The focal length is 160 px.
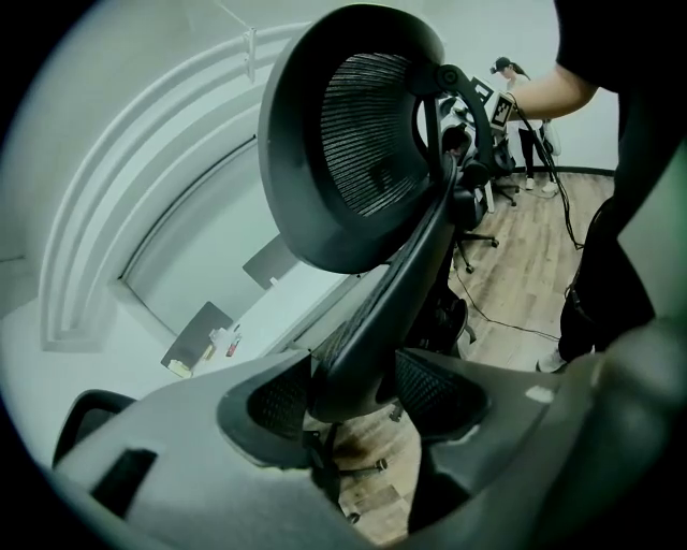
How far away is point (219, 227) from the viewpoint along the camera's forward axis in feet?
3.494

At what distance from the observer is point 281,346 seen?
617 millimetres

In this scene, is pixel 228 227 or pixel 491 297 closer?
pixel 491 297

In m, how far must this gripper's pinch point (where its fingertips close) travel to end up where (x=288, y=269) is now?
1.101

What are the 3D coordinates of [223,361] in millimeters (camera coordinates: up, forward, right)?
(-501, 712, -695)

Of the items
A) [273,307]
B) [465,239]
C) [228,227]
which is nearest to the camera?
[273,307]

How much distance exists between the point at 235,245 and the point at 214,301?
526 millimetres

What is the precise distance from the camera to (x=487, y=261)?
1098 millimetres

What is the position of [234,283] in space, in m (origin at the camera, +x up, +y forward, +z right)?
(-0.091, 1.214, -0.960)

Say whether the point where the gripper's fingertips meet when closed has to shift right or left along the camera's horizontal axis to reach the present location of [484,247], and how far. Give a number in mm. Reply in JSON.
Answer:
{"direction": "right", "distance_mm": 1226}

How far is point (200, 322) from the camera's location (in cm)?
89.8

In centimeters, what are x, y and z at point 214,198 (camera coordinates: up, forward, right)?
(57.9, 99.0, -104.2)

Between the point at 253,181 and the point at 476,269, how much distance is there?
1.940 metres

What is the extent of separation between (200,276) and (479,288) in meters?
2.190

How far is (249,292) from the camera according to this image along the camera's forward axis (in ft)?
4.230

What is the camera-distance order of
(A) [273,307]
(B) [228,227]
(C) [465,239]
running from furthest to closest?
(C) [465,239] > (B) [228,227] > (A) [273,307]

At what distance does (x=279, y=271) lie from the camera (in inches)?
43.07

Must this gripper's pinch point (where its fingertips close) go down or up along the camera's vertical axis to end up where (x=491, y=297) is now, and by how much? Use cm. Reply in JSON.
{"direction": "down", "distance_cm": 11.9}

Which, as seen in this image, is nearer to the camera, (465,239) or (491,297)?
(491,297)

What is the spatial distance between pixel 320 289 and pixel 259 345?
1.266 ft

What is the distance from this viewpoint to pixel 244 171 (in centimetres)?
104.2

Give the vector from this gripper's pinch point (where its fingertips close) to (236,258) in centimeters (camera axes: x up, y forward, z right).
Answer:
(16.9, 107.3, -92.3)

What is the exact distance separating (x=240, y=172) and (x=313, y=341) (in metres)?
1.632

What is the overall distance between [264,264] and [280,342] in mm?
620

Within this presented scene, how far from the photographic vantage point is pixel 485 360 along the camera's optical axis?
694 millimetres

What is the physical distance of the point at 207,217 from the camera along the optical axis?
1.003 m

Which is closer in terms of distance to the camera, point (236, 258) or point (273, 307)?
point (273, 307)
